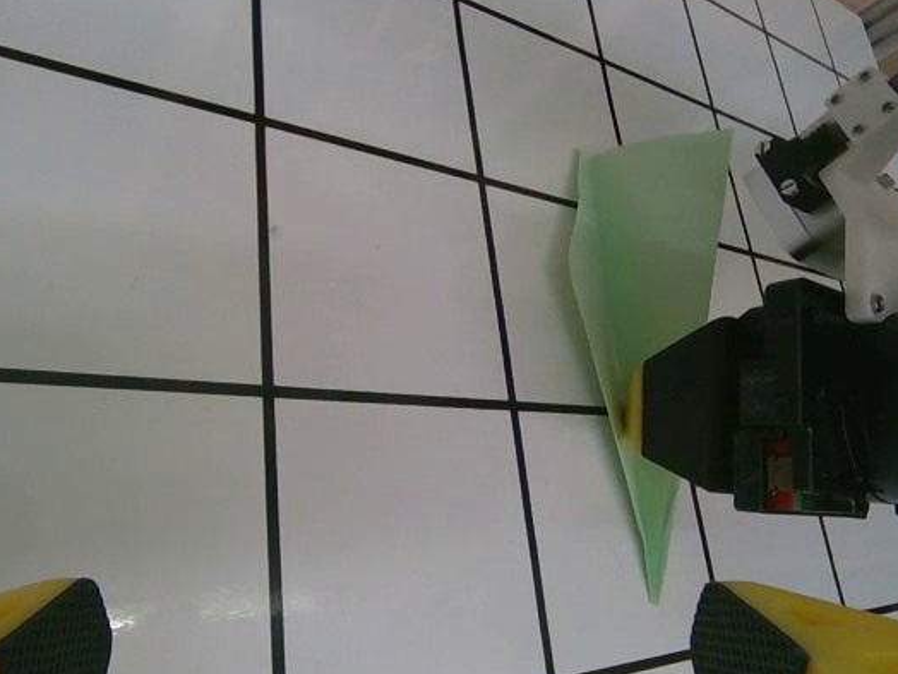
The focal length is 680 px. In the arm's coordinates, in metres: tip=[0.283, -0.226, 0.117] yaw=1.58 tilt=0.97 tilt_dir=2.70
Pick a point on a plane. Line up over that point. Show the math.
Plane: pixel (643, 266)
Where the gripper would land: (181, 620)
Error right in the picture ≈ 0.192 m
Error up in the picture ≈ 0.155 m
Picture right, in the arm's axes = (cos(yaw), sin(yaw)) = (cos(1.58), sin(1.58)) = (-0.009, 1.000)
Picture up, in the arm's axes = (-sin(yaw), cos(yaw)) = (-1.000, -0.009)
Move = error right · picture right + error up · picture up = 0.192 · (-0.009, 1.000) + 0.155 · (-1.000, -0.009) = (-0.157, 0.191) m
Goal = tip + move = (0.283, -0.226) + (-0.157, 0.191) = (0.126, -0.035) m
Length of the move = √((-0.157)² + 0.191²) = 0.247 m
Already lined up (within 0.02 m)? 0.247 ≥ 0.02, so no
